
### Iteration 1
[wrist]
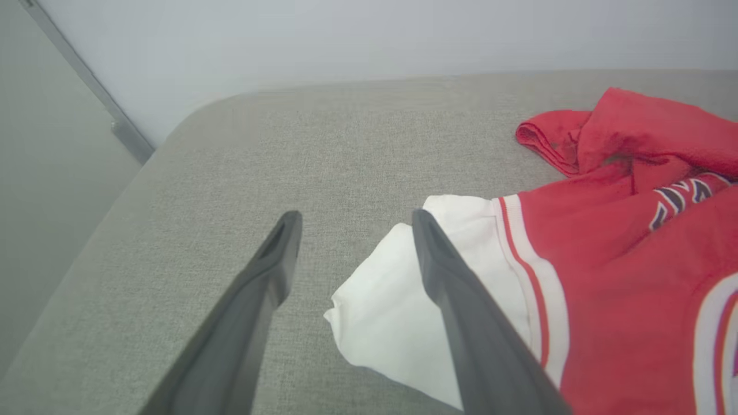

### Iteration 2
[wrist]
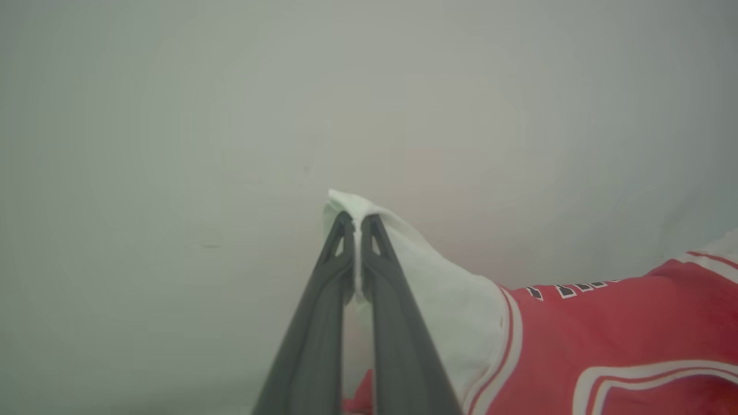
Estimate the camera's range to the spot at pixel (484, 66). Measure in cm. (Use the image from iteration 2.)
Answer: roughly 31.8 centimetres
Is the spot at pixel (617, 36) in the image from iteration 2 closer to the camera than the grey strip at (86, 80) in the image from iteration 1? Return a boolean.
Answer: true
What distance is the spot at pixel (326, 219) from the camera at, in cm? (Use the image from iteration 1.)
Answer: roughly 22.8 centimetres
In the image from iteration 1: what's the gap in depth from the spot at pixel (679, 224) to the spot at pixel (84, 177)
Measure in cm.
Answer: roughly 41.6 centimetres
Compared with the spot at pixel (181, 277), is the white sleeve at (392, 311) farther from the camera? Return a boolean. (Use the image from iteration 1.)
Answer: false
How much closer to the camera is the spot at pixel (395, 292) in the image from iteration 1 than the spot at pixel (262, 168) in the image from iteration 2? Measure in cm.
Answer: 13.6 centimetres
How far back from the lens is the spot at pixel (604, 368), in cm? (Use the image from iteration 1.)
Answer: roughly 13.6 centimetres
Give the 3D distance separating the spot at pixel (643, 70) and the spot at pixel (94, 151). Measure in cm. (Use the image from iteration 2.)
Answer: roughly 66.8 centimetres
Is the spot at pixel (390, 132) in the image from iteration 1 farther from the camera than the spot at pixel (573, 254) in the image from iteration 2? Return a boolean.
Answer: false
